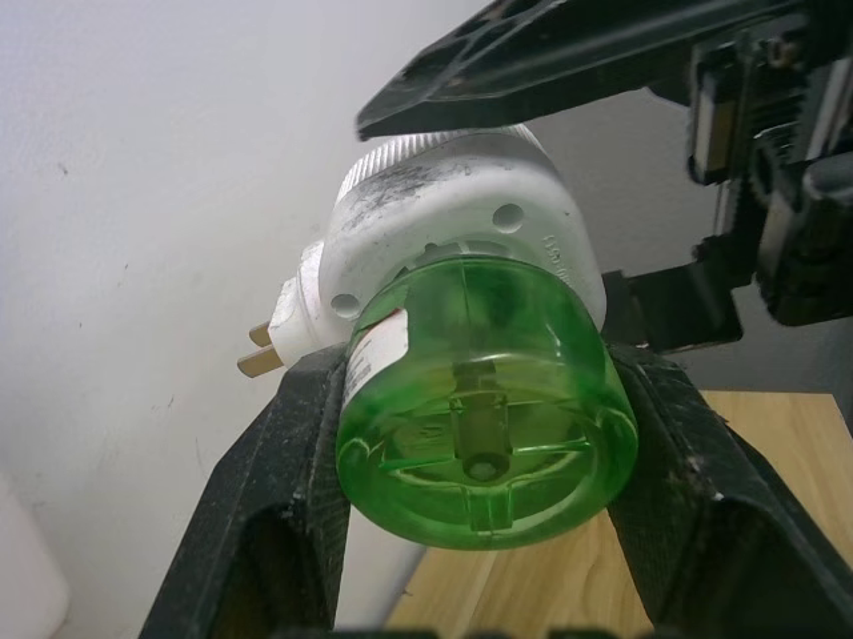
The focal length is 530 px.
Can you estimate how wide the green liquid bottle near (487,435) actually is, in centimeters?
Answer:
Looks like 3.7 centimetres.
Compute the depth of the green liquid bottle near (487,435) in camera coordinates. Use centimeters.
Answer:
Maybe 6.7 centimetres.
